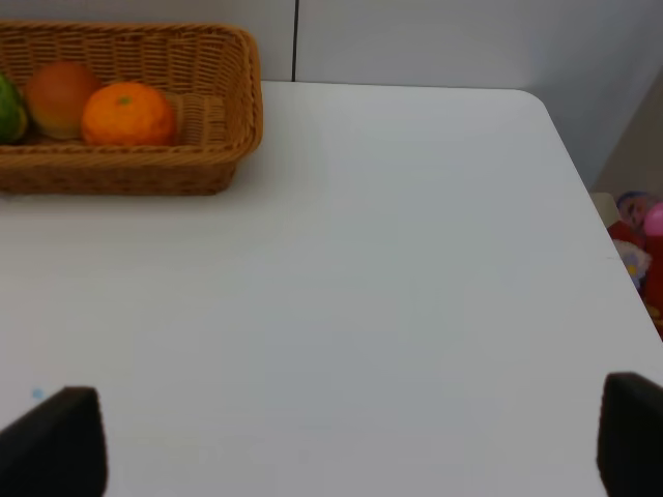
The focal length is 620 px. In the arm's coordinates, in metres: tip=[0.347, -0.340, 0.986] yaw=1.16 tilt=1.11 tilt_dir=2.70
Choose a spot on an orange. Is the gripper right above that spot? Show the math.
Orange: pixel (127, 115)
Going straight down, the gripper lands: below the image
Offset right in the image: about -0.151 m
Offset up in the image: about 0.355 m
Image right, in the arm's axes = (cos(yaw), sin(yaw)) = (cos(1.16), sin(1.16)) = (0.399, 0.917)
Image up, in the arm's axes = (-sin(yaw), cos(yaw)) = (-0.917, 0.399)
Move = offset right * image right + offset up * image up = -0.151 * (0.399, 0.917) + 0.355 * (-0.917, 0.399) = (-0.386, 0.003) m
Target = tip + move = (0.347, -0.340) + (-0.386, 0.003) = (-0.039, -0.337) m
Length of the move = sqrt((-0.386)^2 + 0.003^2) = 0.386 m
Lined up (within 0.02 m)? 0.386 >= 0.02, so no
